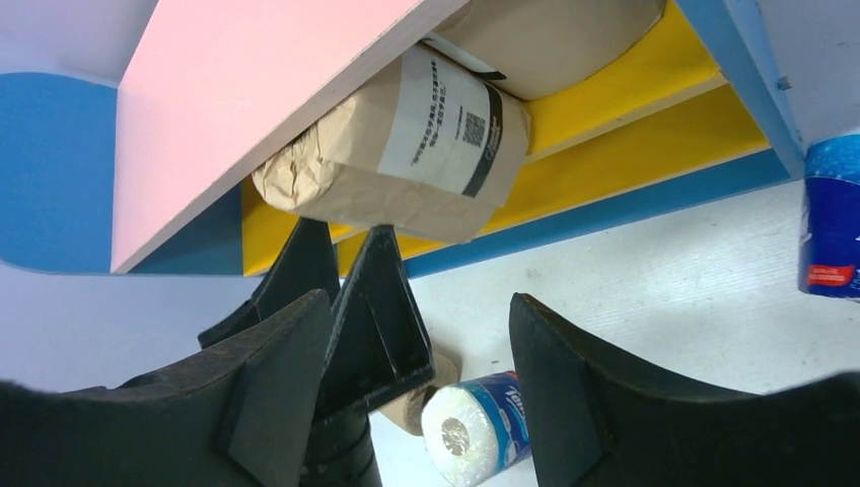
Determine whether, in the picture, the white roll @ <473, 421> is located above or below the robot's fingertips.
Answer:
below
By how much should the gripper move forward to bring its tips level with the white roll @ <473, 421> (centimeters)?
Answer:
7.3 centimetres
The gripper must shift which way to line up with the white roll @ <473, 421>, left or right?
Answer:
right
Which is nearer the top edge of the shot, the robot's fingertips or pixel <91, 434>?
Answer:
the robot's fingertips
